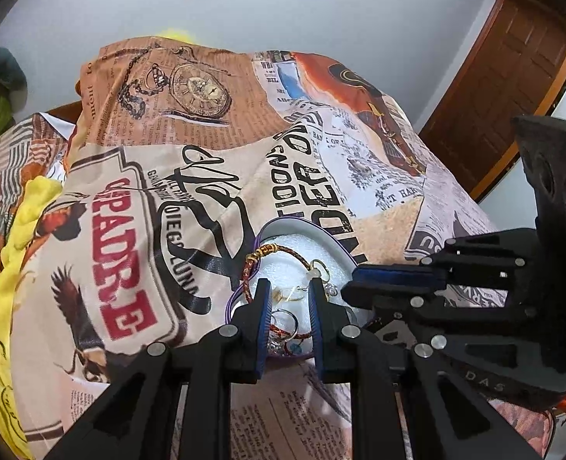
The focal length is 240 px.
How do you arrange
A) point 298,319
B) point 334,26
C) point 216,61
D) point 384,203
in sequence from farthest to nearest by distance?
1. point 334,26
2. point 216,61
3. point 384,203
4. point 298,319

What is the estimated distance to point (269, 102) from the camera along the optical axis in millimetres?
450

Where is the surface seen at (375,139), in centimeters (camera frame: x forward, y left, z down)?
(37.7, -16.3, -16.0)

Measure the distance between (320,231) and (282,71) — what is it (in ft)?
1.799

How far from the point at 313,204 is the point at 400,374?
178 mm

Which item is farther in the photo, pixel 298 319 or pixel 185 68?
pixel 185 68

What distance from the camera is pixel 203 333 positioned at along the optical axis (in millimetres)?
147

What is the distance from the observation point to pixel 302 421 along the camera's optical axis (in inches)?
4.60

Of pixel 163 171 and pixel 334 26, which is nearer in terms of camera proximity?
pixel 163 171

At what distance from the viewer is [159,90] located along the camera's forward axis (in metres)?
0.296

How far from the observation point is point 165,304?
0.146 metres

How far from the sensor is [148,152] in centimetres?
28.6

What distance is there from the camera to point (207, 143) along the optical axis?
33.4 cm

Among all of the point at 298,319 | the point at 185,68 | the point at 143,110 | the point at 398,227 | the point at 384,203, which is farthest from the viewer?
the point at 185,68

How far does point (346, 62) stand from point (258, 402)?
162.2 centimetres

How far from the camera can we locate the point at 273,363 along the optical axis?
0.143m

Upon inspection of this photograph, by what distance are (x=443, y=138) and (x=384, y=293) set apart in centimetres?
211.6

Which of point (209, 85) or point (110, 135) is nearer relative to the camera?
point (110, 135)

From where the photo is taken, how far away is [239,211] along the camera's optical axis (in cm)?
19.1

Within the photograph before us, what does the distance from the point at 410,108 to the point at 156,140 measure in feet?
6.881

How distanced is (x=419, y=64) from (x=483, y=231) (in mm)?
1764

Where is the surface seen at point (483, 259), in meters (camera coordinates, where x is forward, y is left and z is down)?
(0.100, -0.115, 0.017)

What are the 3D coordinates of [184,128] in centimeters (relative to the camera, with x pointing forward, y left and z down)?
(31.6, 15.1, -15.3)
